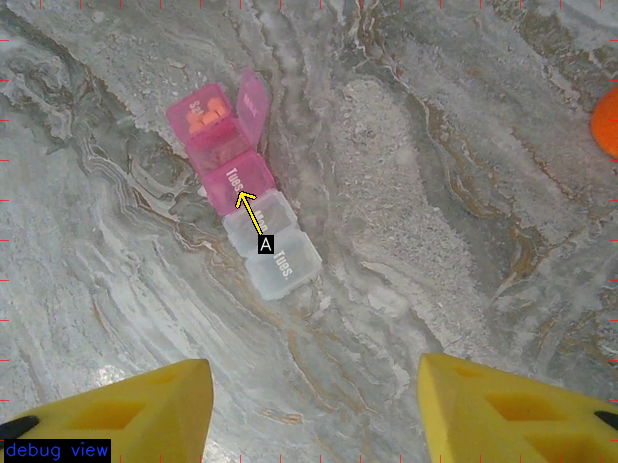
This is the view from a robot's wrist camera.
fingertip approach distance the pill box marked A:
146 millimetres
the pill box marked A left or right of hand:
left
